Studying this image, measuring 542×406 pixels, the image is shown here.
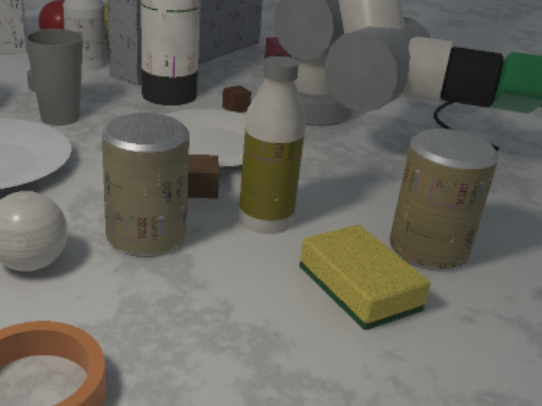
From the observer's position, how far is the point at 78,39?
809mm

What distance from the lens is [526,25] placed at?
1430 mm

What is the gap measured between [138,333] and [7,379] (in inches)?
3.91

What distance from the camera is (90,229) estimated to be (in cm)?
62.9

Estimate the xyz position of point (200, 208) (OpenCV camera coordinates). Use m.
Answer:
(-0.071, 0.006, 0.679)

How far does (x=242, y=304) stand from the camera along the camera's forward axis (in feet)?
1.82

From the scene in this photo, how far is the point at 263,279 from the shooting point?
1.922ft

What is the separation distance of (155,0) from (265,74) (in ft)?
1.03

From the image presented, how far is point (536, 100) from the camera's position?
2.226 feet

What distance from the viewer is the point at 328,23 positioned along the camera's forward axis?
2.674 feet

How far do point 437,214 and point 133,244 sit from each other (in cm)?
26.3

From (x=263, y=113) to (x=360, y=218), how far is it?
165 mm

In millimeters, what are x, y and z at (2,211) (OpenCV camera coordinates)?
(-214, 7, 530)

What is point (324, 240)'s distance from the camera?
591 millimetres
